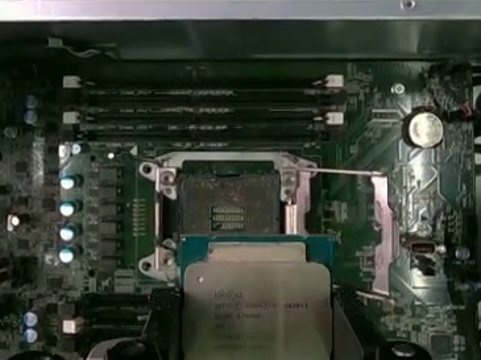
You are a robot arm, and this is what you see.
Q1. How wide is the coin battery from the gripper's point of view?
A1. approx. 0.024 metres

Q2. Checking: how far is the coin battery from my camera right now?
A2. approx. 0.298 metres

